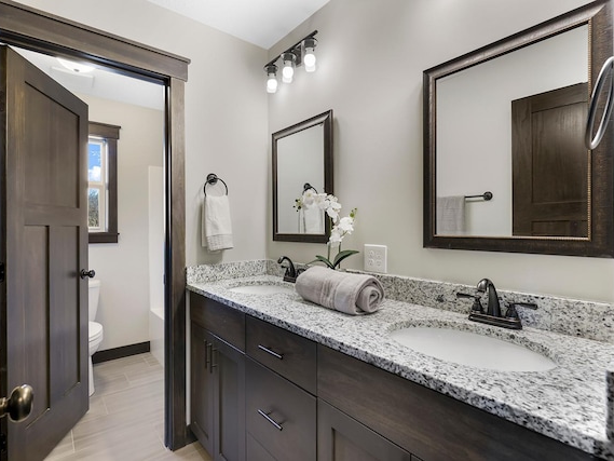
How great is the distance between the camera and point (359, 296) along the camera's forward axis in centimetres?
117

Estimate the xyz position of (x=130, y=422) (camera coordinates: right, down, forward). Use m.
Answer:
(-1.10, 1.19, 1.94)

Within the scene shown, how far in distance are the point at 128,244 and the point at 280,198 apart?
1.69 m

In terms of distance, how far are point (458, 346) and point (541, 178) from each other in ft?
1.96

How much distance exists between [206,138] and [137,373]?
6.64ft

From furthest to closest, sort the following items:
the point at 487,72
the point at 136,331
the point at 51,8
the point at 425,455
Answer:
the point at 136,331 → the point at 51,8 → the point at 487,72 → the point at 425,455

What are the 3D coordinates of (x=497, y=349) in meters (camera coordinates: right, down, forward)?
(0.57, 0.36, 0.98)

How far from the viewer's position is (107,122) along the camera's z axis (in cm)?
276

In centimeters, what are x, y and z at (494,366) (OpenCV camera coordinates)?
(55, 40, 95)

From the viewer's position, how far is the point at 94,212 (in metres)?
2.80

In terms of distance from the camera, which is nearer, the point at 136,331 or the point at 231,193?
the point at 231,193

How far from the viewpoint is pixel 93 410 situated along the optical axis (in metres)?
2.05

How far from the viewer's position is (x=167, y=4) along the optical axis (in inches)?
67.9

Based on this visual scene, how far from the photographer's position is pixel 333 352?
93cm

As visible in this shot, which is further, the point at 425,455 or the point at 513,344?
the point at 513,344

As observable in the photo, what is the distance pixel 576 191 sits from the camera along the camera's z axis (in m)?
0.97

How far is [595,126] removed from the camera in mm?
931

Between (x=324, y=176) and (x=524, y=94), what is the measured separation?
94 cm

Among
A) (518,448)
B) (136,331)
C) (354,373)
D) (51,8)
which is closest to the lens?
(518,448)

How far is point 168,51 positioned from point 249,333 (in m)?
1.60

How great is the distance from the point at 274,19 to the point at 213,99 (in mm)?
591

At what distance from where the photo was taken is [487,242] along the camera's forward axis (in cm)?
116

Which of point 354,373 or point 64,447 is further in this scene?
point 64,447
